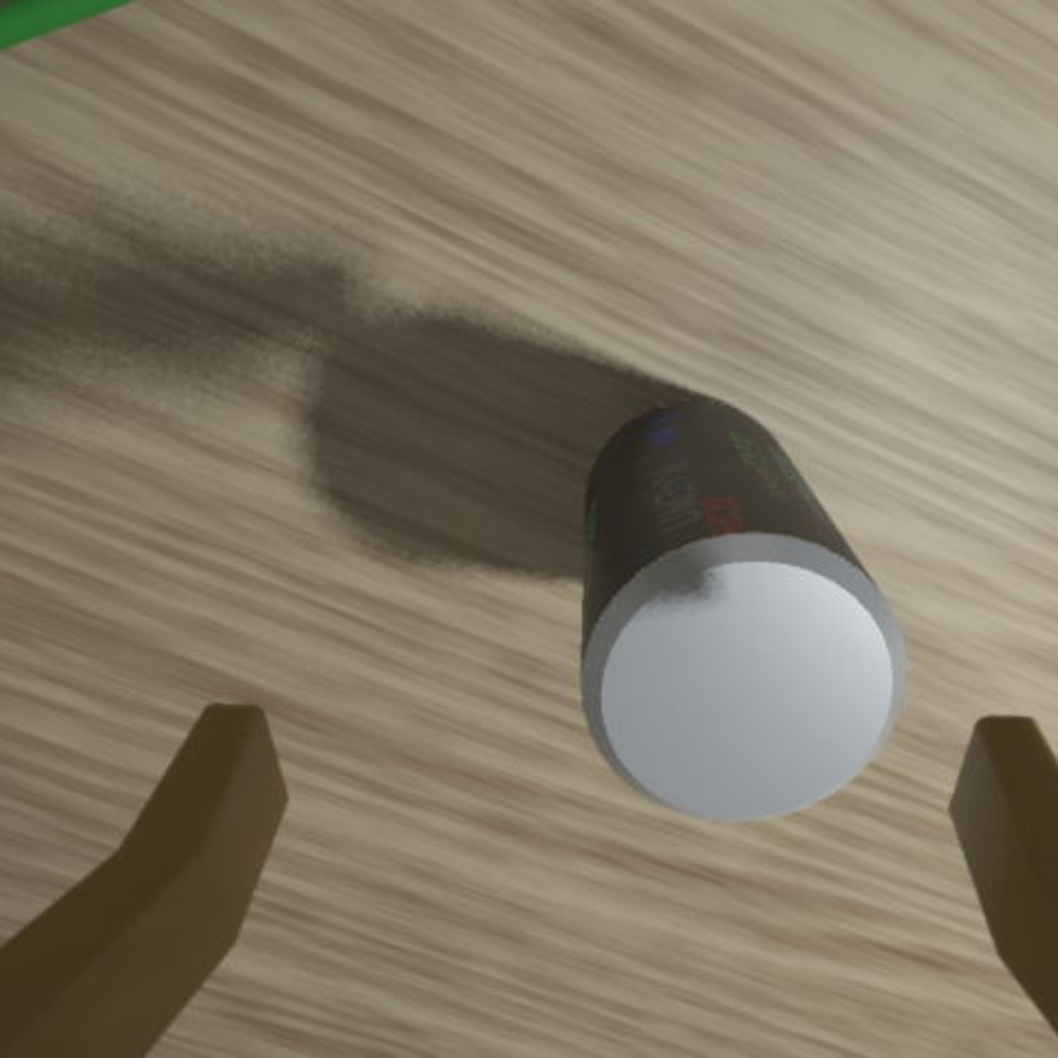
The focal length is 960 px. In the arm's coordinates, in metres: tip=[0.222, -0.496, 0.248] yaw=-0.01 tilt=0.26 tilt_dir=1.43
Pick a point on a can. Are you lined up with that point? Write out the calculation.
Can: at (728, 622)
Spot straight below the gripper: (604, 436)
Gap right in the image: about 0.022 m
Gap up in the image: about -0.004 m
Image right, in the arm's axes = (cos(yaw), sin(yaw)) = (cos(-0.01), sin(-0.01)) = (1.000, -0.010)
Image up, in the arm's axes = (-sin(yaw), cos(yaw)) = (0.010, 1.000)
Move = gap right * image right + gap up * image up = 0.022 * (1.000, -0.010) + (-0.004) * (0.010, 1.000) = (0.022, -0.004) m
New position = tip + move = (0.222, -0.496) + (0.022, -0.004) = (0.244, -0.500) m
Distance to move = sqrt(0.022^2 + (-0.004)^2) = 0.022 m
Lined up (within 0.02 m)? 0.022 >= 0.02, so no
